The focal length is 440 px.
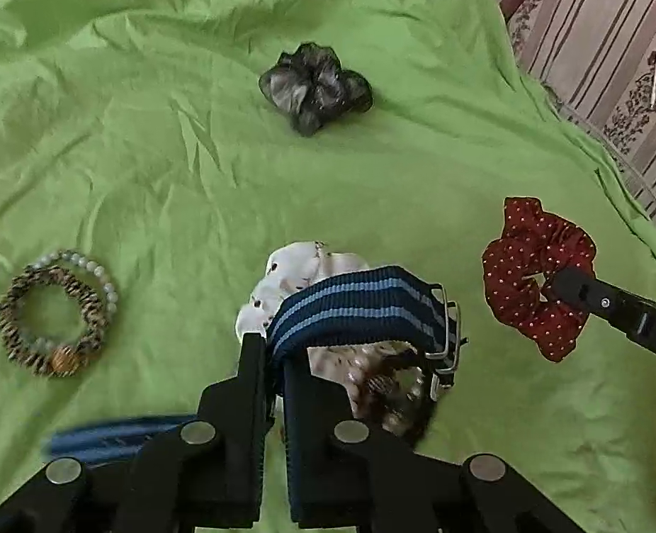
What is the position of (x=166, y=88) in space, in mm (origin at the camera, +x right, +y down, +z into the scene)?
(-135, -150, 329)

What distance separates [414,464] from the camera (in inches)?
2.93

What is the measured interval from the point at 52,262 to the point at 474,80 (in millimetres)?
459

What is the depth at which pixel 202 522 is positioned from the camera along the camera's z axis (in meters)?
0.069

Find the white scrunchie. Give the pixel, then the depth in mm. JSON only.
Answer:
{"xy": [307, 266], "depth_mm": 212}

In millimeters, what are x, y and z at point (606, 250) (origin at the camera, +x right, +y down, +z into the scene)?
(302, -11, 399)

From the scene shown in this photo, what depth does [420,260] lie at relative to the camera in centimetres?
30.7

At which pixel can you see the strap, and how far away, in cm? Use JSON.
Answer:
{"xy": [360, 320], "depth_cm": 9.8}

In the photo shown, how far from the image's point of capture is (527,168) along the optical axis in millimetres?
434

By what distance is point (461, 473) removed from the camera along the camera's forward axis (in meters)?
0.074

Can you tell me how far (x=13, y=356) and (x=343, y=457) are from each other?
6.76 inches

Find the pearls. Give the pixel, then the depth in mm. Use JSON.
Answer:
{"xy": [385, 390], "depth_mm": 220}

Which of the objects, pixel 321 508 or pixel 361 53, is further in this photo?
pixel 361 53

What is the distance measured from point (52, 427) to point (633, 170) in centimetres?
65.9

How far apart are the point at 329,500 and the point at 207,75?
376 mm

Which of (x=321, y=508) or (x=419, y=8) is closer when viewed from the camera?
(x=321, y=508)

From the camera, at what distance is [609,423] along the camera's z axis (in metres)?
0.264

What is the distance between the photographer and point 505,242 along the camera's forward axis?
0.247m

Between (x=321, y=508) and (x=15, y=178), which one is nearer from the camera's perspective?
(x=321, y=508)

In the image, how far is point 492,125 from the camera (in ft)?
1.469
